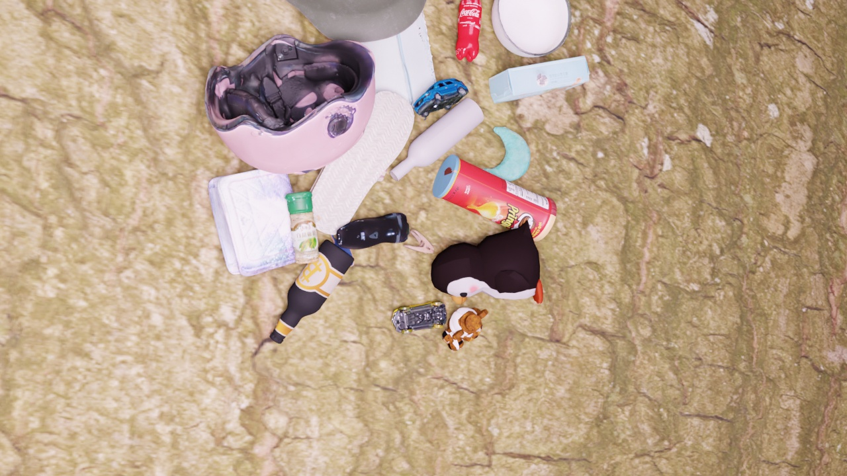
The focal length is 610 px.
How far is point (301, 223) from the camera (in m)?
0.922
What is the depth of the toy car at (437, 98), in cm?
104.8
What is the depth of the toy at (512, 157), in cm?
113.3
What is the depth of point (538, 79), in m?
1.101
